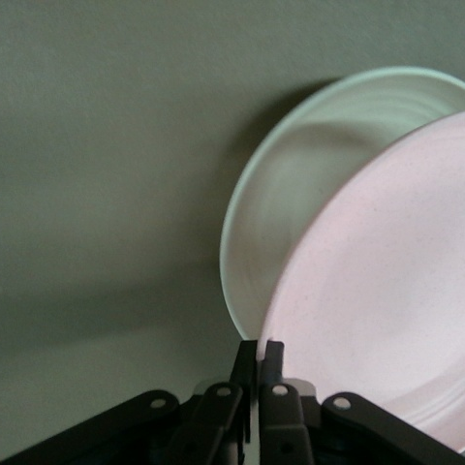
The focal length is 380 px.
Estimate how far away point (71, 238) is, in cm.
18.6
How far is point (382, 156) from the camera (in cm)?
12.8
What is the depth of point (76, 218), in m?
0.184
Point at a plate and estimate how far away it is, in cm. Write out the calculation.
Location: (346, 123)
Opposite edges: (221, 277), (427, 70)
Size in pixels = √((427 - 221)² + (277 - 70)²) = 292 px
Actual size ≈ 15.0 cm
Depth = focal length × actual size / size in pixels = 380 × 15.0 / 292 = 19.5 cm
